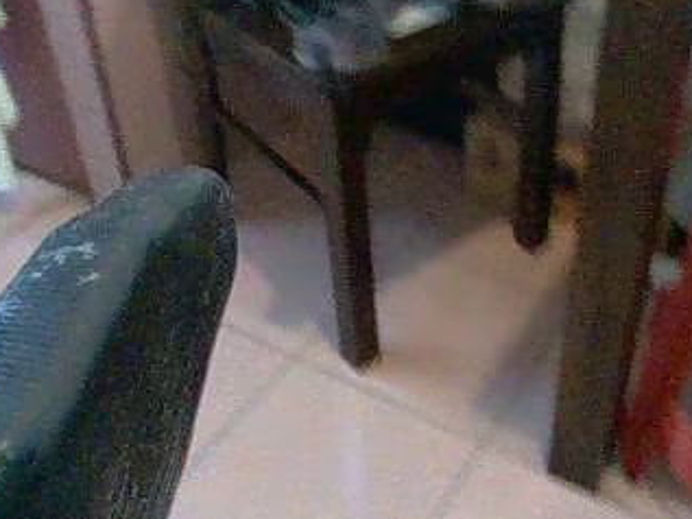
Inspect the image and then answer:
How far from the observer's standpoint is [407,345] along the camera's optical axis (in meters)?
1.12

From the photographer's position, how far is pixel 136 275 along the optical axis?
0.07 metres

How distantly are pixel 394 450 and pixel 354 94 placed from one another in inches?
15.48

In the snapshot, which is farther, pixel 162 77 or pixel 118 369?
pixel 162 77

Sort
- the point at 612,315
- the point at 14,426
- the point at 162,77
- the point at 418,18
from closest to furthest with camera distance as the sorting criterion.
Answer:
1. the point at 14,426
2. the point at 612,315
3. the point at 418,18
4. the point at 162,77

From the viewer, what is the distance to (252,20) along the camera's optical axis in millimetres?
1000

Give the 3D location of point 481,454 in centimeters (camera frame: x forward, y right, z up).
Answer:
(99.9, 14.9, -21.3)

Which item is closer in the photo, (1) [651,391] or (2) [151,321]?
(2) [151,321]

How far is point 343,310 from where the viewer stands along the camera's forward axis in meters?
1.06

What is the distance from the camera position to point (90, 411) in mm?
67

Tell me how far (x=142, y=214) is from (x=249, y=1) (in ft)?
3.22

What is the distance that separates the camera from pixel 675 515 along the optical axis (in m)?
0.93

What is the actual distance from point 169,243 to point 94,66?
117.2 cm

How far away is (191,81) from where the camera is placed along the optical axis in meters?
1.24

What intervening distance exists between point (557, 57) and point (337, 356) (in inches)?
18.11

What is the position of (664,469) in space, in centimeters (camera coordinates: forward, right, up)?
(96.4, 34.4, -22.7)

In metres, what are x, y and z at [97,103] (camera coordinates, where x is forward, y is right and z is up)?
(1.222, -0.332, 0.211)

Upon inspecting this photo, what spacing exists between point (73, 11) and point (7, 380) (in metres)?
1.17

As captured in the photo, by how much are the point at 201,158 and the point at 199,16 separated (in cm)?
29.7

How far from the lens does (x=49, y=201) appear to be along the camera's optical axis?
4.561 ft

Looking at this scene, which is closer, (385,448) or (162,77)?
(385,448)

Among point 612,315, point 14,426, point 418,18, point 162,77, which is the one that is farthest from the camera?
point 162,77

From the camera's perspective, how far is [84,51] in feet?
3.86
